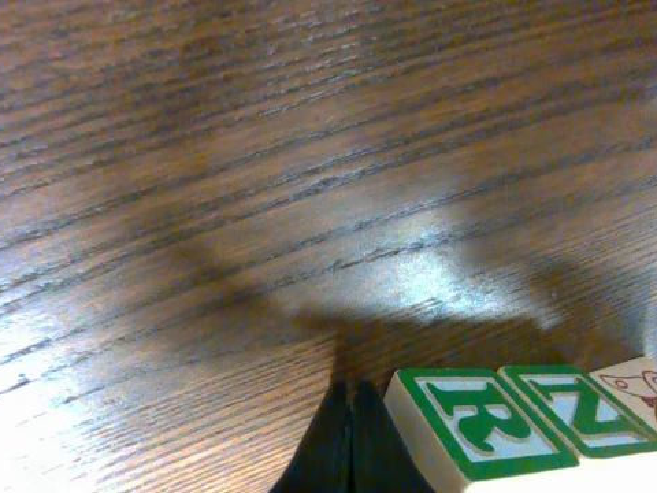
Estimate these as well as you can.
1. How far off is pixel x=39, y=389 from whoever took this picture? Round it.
8cm
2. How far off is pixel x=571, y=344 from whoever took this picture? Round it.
12cm
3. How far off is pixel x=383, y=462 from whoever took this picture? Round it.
6cm
